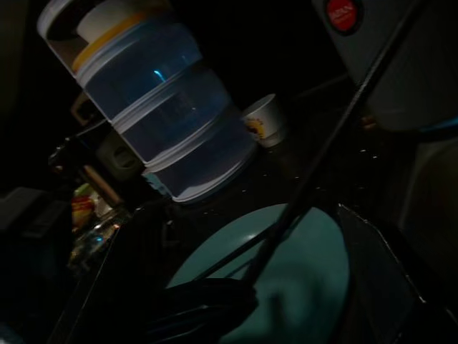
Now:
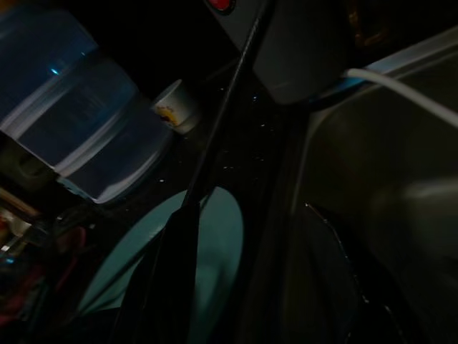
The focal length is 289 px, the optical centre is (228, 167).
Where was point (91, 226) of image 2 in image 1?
[169, 223]
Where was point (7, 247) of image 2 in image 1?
[98, 226]
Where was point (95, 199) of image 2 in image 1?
[175, 197]
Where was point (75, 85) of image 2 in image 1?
[178, 91]
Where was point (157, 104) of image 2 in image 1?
[248, 116]
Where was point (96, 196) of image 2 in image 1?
[177, 194]
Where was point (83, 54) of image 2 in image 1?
[189, 63]
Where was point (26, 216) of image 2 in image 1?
[111, 201]
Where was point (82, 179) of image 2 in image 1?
[168, 177]
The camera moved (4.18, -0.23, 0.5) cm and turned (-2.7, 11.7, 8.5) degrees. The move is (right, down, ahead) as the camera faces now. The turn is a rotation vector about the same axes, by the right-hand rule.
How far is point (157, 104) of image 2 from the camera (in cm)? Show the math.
Same point in image 1: (248, 116)
Lens distortion: small
Corrected for the turn = (248, 116) rotated by (2.7, -11.7, -8.5) degrees = (180, 103)
Disparity in x = 180 − 157 = 23 px
Pixels from centre = 180 − 228 = -48 px
Depth = (focal length × move right − pixels from centre × move ahead) / disparity = (289 × 4.18 − (-48) × 0.5) / 23 = (1208.02 − (-24)) / 23 = 1232.02 / 23 = 53.6 cm
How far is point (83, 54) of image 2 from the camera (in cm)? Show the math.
Same point in image 1: (189, 63)
Lens distortion: small
Corrected for the turn = (189, 63) rotated by (2.7, -11.7, -8.5) degrees = (108, 53)
Disparity in x = 108 − 83 = 25 px
Pixels from centre = 108 − 228 = -120 px
Depth = (focal length × move right − pixels from centre × move ahead) / disparity = (289 × 4.18 − (-120) × 0.5) / 25 = (1208.02 − (-60)) / 25 = 1268.02 / 25 = 50.7 cm
